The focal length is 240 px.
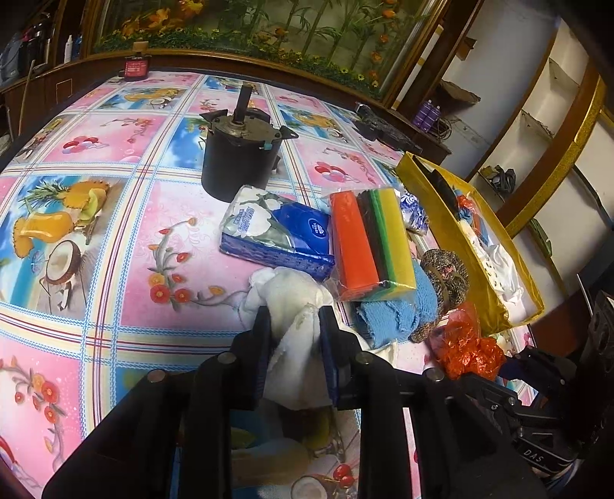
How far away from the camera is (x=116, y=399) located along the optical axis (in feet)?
0.23

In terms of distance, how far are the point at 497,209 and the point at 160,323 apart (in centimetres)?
149.1

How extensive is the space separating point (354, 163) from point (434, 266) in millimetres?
203

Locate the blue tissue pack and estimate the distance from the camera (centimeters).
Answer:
(280, 238), 13.5 centimeters

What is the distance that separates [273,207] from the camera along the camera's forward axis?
14.9 cm

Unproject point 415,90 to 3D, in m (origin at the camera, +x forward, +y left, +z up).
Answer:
(1.119, -0.781, 1.044)

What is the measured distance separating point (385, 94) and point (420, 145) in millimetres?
391

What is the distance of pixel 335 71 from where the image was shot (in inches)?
39.51

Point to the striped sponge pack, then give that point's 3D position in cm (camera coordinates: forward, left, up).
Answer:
[370,240], at (13.3, -4.4, 0.7)

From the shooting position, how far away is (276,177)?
21.7cm

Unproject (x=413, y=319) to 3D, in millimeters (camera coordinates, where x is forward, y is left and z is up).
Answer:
(128, -73, -41)

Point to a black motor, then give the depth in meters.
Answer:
(240, 154), 0.144 meters

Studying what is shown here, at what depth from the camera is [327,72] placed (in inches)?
39.20

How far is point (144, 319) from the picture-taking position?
102 millimetres

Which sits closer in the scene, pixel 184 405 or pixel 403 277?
pixel 184 405

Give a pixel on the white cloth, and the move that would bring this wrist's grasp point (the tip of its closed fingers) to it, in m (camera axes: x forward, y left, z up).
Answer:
(292,303), offset (-0.014, 0.001, 0.009)

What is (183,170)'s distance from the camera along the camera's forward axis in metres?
0.18

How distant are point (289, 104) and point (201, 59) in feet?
2.71

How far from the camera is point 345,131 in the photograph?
39.4cm

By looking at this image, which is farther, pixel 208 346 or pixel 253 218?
pixel 253 218

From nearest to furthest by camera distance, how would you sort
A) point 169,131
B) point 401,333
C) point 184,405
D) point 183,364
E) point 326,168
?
point 184,405
point 183,364
point 401,333
point 169,131
point 326,168
